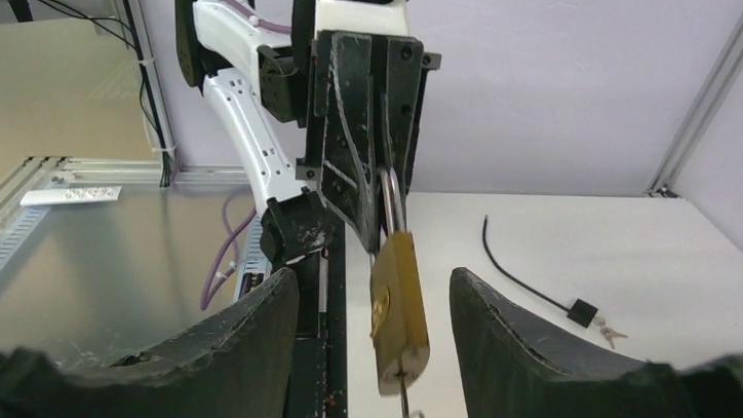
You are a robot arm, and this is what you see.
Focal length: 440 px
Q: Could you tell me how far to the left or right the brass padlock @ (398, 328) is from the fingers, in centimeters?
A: 1.0 centimeters right.
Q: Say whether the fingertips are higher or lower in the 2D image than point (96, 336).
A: Higher.
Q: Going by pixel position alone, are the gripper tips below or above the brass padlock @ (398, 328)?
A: Above.
